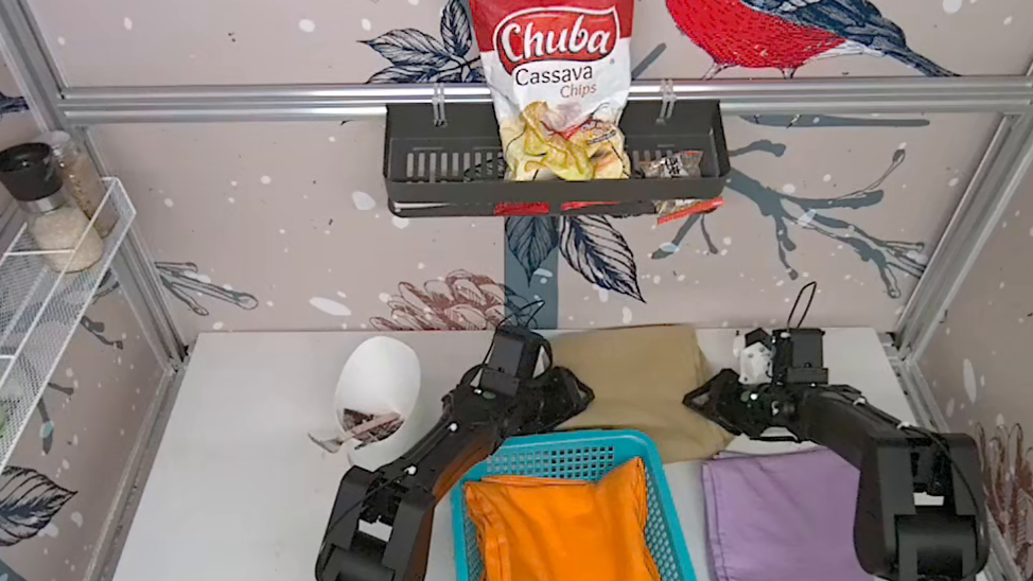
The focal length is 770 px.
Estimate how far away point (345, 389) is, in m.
1.01
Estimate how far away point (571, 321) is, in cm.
125.9
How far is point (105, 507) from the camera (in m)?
1.10
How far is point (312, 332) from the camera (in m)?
1.25
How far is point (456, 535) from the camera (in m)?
0.90
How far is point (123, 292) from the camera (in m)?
1.15
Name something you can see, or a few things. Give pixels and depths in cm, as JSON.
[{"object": "red cassava chips bag", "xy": [560, 101], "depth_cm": 85.4}, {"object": "clear spice jar", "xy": [86, 183], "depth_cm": 87.1}, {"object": "small red snack packet", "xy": [705, 205], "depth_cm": 92.1}, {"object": "black lid spice jar", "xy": [66, 242], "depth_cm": 84.4}]
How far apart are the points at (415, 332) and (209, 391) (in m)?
0.34
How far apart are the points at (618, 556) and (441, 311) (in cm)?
52.3
